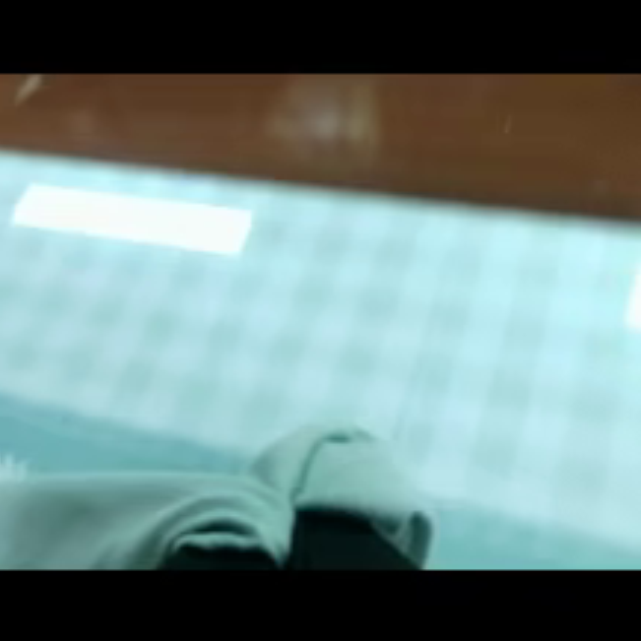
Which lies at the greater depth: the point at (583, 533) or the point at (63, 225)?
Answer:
the point at (63, 225)
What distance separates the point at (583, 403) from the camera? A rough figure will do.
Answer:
26 inches
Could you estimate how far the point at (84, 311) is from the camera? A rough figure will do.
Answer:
31 inches
